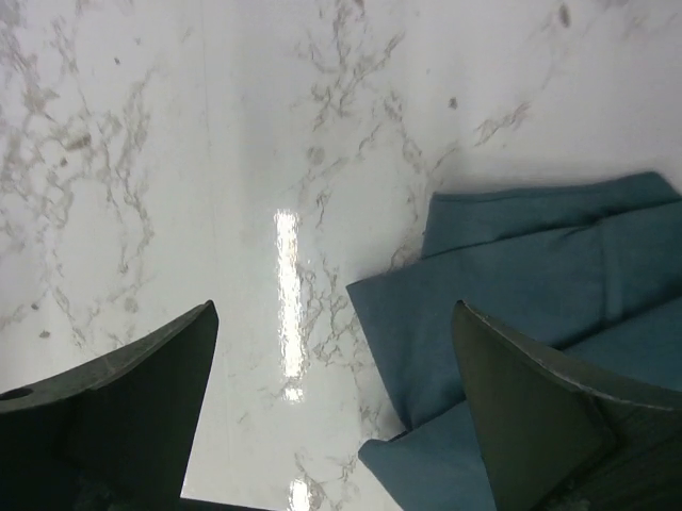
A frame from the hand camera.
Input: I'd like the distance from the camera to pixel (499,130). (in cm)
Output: ~26.5 centimetres.
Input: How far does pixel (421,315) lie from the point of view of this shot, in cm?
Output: ~27.1 centimetres.
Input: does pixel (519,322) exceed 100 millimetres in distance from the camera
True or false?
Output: True.
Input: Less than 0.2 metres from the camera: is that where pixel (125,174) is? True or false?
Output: False.
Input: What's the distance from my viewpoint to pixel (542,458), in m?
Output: ~0.085 metres.
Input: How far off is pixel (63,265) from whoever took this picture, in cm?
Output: ~34.5 centimetres.
